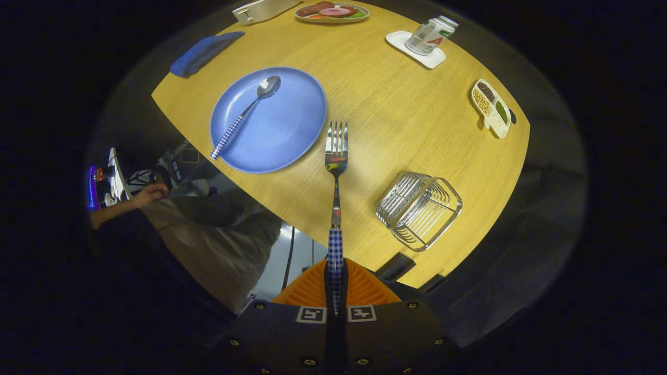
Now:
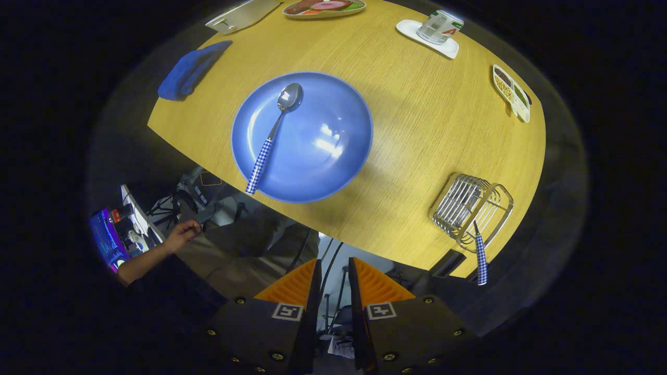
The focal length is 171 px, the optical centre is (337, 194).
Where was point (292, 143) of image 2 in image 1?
[258, 124]
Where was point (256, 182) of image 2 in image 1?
[221, 149]
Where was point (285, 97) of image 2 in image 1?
[264, 85]
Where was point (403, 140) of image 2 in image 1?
[356, 133]
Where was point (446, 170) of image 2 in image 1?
[396, 167]
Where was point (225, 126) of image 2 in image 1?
[213, 104]
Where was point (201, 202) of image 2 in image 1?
[176, 179]
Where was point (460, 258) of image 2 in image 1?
[409, 264]
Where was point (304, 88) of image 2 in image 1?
[282, 80]
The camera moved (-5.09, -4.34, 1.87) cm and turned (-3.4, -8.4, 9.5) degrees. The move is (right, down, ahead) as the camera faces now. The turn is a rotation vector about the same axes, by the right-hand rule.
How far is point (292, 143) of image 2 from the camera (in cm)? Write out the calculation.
Same point in image 1: (258, 124)
Lens distortion: too large to triangulate
Estimated depth: about 23.7 cm
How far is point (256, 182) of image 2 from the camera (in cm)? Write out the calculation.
Same point in image 1: (221, 149)
Lens distortion: too large to triangulate
Estimated depth: about 21.3 cm
